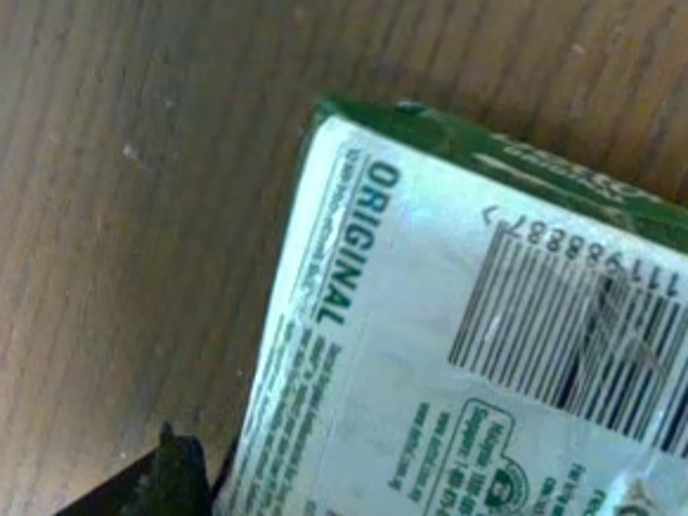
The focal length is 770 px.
Camera-to-spot at pixel <216, 100> range? Answer in a sentence. -> The camera is 114 mm from the spot at pixel <216, 100>.
distance from camera to the spot at pixel <396, 304>? Tell me briefly. -> Around 74 mm.
Give the depth of the spot at pixel <348, 502> relative to the camera. Answer in a sentence. -> It's 79 mm away.
Estimate how far from the lens the spot at pixel <618, 278> is. Tell me briefly. -> About 66 mm.
